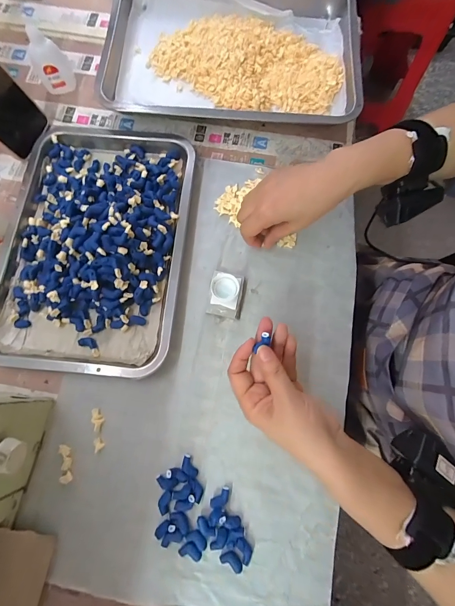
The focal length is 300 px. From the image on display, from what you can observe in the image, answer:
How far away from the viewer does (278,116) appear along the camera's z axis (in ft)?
1.229

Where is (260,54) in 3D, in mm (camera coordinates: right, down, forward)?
(47, -359, 422)

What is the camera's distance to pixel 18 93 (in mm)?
370

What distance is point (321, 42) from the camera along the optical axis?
440mm

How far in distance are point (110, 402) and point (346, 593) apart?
3.322ft

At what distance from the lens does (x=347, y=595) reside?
88.5cm

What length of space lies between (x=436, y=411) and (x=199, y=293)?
0.262 metres

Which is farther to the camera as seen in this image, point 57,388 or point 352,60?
point 352,60

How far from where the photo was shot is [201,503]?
30.5 cm

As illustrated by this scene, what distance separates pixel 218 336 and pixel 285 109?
0.330 m

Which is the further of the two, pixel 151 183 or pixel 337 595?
pixel 337 595

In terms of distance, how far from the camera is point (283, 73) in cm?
41.7

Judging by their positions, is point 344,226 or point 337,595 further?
point 337,595

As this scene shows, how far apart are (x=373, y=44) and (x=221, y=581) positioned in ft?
5.651

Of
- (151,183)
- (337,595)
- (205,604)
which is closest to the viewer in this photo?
(205,604)

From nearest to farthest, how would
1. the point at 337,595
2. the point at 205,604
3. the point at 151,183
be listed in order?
the point at 205,604, the point at 151,183, the point at 337,595

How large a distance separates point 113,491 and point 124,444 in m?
0.043

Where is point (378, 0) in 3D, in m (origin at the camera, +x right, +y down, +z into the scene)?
(0.407, -0.823, 0.797)

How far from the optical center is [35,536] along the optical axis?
0.286 metres

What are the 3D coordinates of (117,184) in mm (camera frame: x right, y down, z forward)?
(-139, -151, 373)

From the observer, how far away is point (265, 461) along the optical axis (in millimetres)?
317

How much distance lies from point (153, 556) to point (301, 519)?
5.66 inches

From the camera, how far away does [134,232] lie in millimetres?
335
